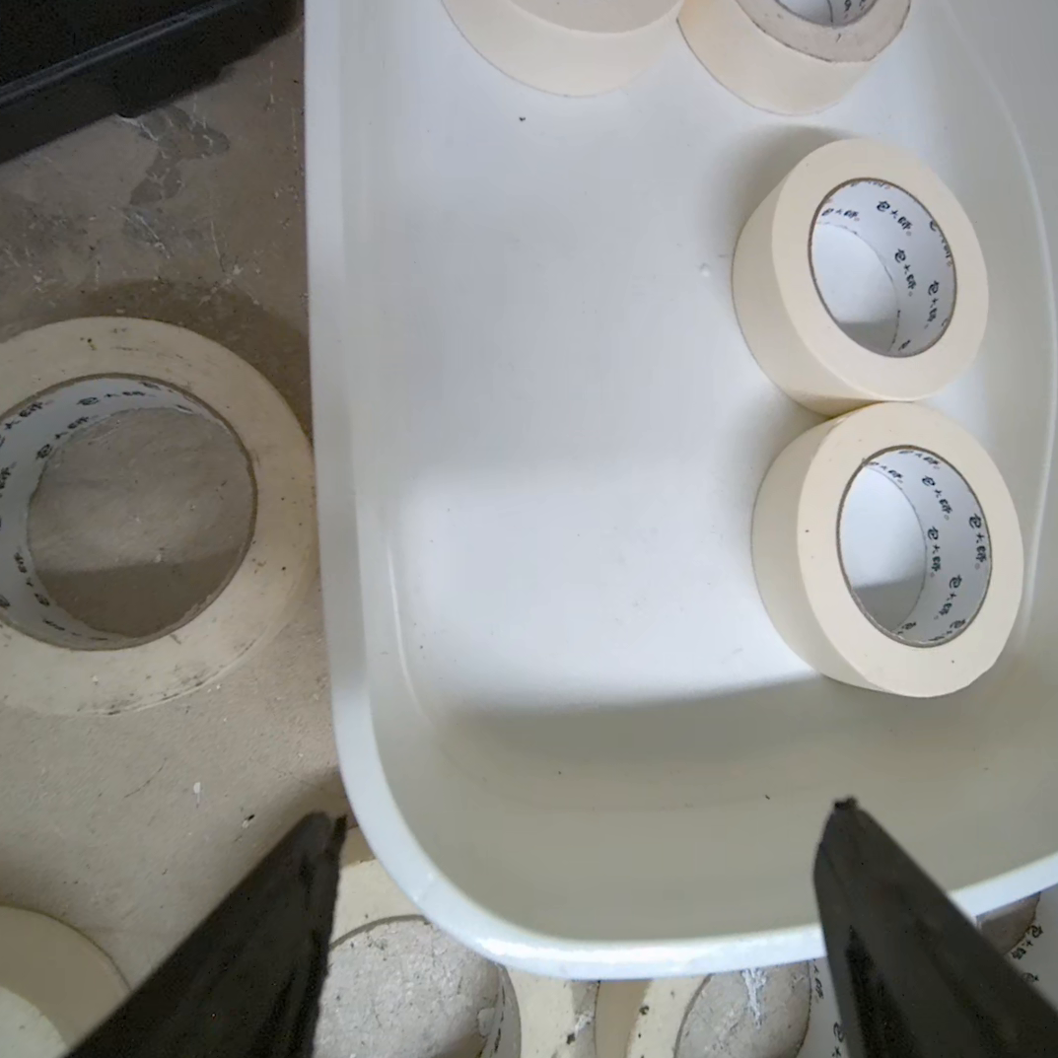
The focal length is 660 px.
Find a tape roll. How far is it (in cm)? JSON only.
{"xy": [71, 374], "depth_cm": 20.6}
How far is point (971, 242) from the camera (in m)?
0.317
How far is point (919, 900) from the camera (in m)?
0.076
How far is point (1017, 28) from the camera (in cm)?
32.3
